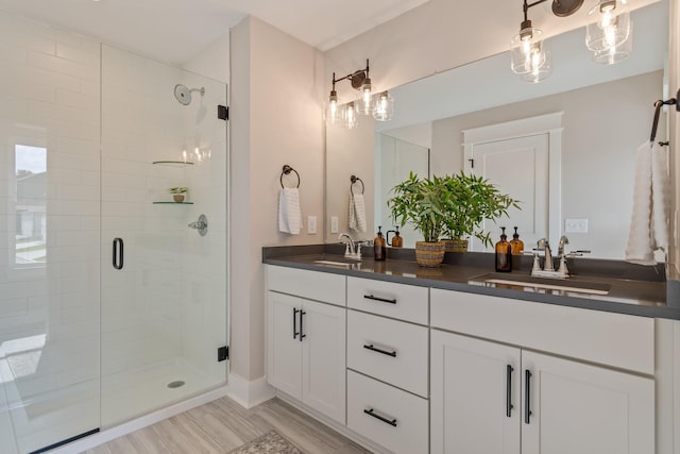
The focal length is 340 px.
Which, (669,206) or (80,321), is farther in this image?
(80,321)

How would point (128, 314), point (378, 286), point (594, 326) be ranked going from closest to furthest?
1. point (594, 326)
2. point (378, 286)
3. point (128, 314)

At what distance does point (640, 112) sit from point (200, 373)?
2797 mm

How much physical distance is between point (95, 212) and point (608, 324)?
2.50 metres

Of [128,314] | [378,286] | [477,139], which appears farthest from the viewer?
[128,314]

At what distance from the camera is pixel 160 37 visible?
7.83 feet

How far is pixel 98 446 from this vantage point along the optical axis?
67.9 inches

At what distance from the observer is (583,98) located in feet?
4.94

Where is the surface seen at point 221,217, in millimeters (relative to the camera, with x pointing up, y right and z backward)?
(66, -817, -2312)

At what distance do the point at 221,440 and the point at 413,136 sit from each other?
6.69ft

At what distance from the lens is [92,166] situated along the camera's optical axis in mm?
2023

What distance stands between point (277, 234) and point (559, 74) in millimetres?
1784

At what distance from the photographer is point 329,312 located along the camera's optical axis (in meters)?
1.76

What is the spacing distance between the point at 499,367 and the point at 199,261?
2.05 meters

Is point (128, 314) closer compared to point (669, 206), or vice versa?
point (669, 206)

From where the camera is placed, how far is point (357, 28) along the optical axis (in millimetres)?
2264

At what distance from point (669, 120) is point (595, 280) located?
25.9 inches

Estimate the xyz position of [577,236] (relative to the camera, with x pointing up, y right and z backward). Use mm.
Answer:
(-43, 1072, -1515)

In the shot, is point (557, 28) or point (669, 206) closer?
point (669, 206)

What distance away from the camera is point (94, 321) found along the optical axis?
2.10 meters

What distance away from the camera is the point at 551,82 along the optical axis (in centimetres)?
159

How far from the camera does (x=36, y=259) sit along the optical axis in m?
1.94

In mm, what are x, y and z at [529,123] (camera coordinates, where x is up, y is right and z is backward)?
(506, 931, -1647)
